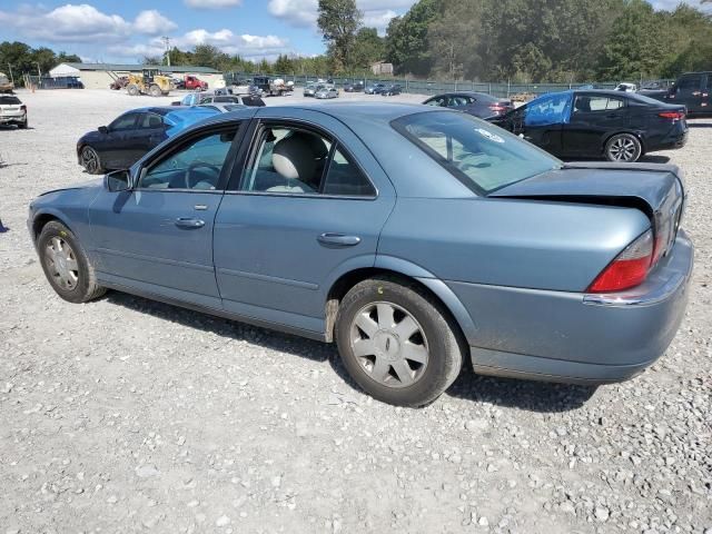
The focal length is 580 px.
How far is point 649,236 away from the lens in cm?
252

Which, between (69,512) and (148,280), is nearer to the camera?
(69,512)

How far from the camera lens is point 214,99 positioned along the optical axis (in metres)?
20.8

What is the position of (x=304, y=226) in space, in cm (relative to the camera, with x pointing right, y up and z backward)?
(-28, 22, -321)

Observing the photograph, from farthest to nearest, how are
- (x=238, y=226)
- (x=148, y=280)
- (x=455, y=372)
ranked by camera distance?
(x=148, y=280) → (x=238, y=226) → (x=455, y=372)

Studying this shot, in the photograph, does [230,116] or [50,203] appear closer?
[230,116]

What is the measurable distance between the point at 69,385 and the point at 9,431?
1.62 ft

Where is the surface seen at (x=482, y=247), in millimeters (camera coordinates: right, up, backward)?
(578, 89, -2662)

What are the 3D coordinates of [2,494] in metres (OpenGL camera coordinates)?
(-1.58, -1.02, -2.60)

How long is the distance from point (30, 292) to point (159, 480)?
332 centimetres

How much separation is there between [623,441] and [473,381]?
2.92ft

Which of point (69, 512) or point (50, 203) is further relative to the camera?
point (50, 203)

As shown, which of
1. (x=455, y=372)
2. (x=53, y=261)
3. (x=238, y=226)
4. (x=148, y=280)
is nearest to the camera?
(x=455, y=372)

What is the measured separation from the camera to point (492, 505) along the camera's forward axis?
8.04 feet

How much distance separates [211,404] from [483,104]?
17.0m

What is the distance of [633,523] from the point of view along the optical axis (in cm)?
230

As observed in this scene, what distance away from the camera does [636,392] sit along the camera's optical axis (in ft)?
10.6

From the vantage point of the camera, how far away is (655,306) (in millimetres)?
2510

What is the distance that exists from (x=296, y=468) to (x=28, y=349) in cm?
244

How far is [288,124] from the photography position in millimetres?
3494

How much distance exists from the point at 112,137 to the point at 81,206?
9.13 m

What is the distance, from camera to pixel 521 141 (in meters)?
3.89

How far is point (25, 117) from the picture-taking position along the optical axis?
2491 centimetres
